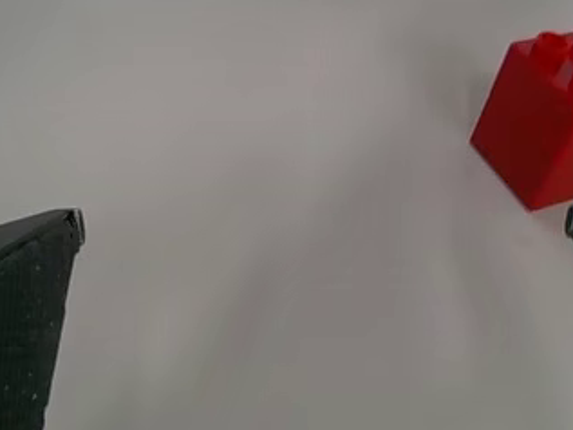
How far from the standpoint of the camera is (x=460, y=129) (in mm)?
231

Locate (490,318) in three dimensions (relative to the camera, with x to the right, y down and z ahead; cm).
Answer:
(5.1, 2.6, 17.9)

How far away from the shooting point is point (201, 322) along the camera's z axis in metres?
0.168

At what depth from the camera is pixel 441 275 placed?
0.620ft

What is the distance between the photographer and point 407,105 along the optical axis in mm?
236

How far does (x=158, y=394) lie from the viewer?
14.7 cm

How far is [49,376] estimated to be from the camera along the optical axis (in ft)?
0.300

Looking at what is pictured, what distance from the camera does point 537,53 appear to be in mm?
198

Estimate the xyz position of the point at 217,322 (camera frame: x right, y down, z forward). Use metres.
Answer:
(-0.016, 0.025, 0.169)

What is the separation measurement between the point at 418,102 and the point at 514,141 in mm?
39

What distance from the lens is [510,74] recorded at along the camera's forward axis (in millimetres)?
206

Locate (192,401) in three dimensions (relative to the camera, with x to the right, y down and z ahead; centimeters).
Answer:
(-1.9, 3.8, 14.9)

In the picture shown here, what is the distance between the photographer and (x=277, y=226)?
0.194 metres
